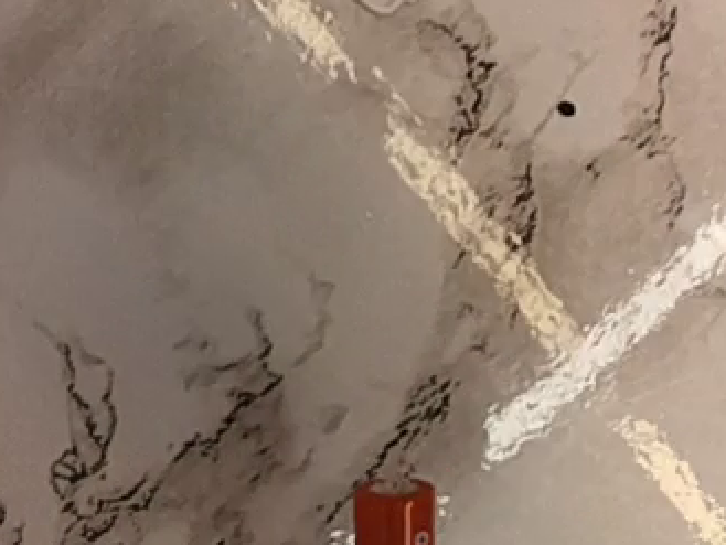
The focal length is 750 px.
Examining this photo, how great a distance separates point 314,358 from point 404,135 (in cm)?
3.7

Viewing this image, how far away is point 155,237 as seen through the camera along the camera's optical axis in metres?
0.111

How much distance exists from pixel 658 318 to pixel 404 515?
0.059 meters

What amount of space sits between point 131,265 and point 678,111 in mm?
90

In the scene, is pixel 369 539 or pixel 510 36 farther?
pixel 510 36

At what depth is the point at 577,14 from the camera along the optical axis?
10.7 cm

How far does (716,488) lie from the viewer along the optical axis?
123 mm

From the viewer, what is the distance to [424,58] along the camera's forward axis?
0.108 metres

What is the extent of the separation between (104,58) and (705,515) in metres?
0.130

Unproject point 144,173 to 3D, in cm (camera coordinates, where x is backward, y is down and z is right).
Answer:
(-10.9, -1.5, -3.3)

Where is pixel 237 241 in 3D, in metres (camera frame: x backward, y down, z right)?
(-0.111, -0.005, -0.019)

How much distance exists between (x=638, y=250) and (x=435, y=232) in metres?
0.033

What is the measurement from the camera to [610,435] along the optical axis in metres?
0.120

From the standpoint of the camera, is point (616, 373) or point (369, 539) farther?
point (616, 373)

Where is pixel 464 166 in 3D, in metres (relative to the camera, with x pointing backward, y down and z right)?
(-0.111, -0.016, 0.015)

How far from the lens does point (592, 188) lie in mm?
112

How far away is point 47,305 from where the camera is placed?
0.366 ft

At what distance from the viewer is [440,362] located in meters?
0.116

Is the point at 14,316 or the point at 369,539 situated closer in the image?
the point at 369,539

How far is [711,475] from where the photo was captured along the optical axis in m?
0.123

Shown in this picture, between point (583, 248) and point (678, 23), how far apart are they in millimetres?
40
